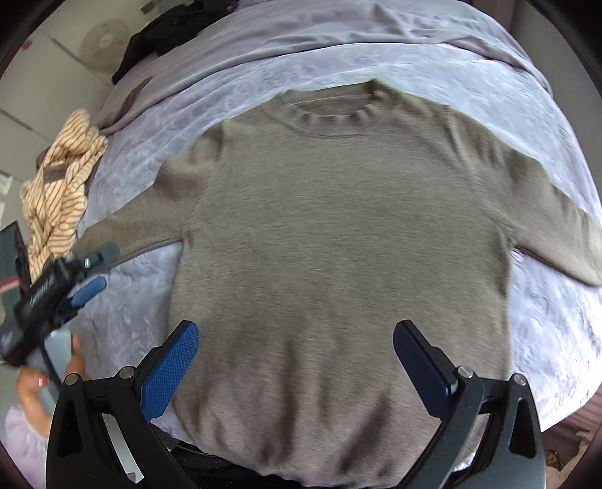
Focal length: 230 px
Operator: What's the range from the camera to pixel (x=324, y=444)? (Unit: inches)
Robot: Approximately 6.5 in.
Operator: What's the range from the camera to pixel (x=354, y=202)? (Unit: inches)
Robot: Approximately 9.3 in.
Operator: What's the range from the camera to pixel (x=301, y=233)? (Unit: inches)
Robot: Approximately 9.5 in.
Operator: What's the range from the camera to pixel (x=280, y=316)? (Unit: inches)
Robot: Approximately 8.6 in.
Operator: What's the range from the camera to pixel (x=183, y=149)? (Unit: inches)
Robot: Approximately 13.2 in.
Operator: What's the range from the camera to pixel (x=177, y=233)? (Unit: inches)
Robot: Approximately 11.5 in.
